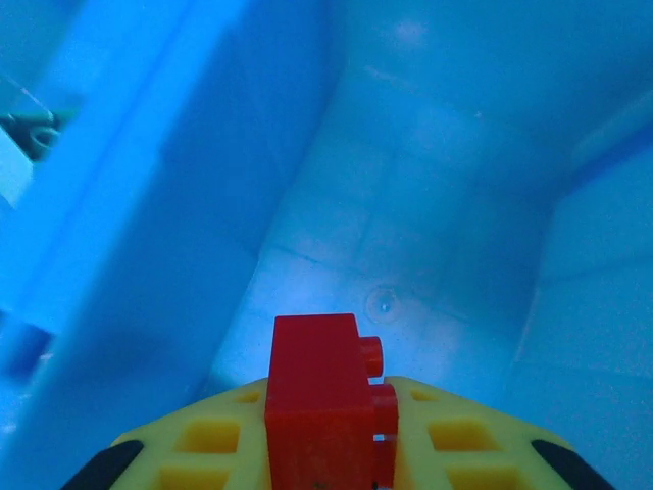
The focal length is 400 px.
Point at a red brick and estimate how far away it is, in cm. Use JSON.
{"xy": [318, 393], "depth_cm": 7.2}
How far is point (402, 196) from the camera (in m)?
0.20
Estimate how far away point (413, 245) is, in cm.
19.0
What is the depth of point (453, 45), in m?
0.17
